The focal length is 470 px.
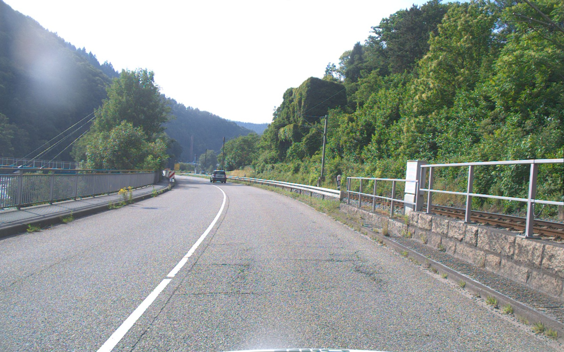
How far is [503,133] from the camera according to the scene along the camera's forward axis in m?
26.3

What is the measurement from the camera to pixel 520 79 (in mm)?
24589

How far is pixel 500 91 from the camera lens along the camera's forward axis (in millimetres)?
26203

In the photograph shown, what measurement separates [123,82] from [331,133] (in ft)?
102

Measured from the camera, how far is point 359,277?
280 inches

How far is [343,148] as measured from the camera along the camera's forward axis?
5477 cm

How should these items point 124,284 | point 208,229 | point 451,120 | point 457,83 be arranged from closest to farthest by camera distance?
point 124,284 → point 208,229 → point 451,120 → point 457,83

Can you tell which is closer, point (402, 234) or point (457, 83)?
point (402, 234)

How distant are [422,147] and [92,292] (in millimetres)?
32639

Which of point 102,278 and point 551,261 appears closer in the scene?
point 551,261

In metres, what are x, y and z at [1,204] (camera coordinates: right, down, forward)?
(-7.98, 0.84, 13.29)

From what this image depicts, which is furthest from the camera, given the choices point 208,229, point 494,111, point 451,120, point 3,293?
point 451,120

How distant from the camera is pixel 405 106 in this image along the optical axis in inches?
1700

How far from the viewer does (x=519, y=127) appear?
25.6 m

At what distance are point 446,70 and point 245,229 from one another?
28.3m

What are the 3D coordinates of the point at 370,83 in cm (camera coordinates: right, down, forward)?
(1087, -1108, 6129)

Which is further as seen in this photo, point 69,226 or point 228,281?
point 69,226

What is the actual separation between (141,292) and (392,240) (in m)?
6.11

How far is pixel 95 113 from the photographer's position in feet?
208

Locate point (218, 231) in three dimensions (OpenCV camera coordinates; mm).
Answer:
(-1821, 1486, 12588)

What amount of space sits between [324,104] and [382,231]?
65.9 metres

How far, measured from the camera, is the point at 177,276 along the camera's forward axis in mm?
7136

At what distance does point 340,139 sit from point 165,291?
2077 inches
